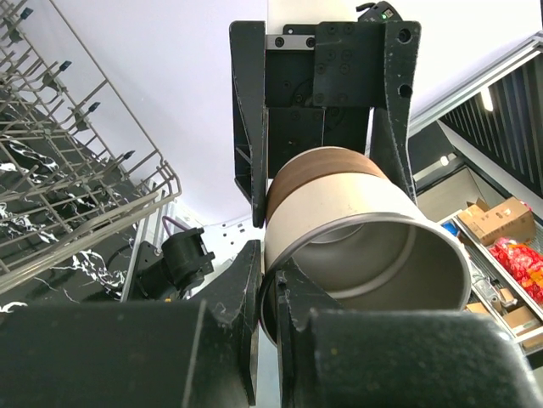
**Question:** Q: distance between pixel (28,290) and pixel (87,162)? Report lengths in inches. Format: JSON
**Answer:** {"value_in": 10.4}

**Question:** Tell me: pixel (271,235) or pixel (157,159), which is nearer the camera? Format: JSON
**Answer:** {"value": "pixel (271,235)"}

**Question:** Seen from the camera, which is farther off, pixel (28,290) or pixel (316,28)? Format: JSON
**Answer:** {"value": "pixel (28,290)"}

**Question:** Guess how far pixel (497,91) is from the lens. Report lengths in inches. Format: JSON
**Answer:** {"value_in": 132.6}

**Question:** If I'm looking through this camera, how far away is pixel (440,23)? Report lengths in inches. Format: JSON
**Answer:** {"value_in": 26.6}

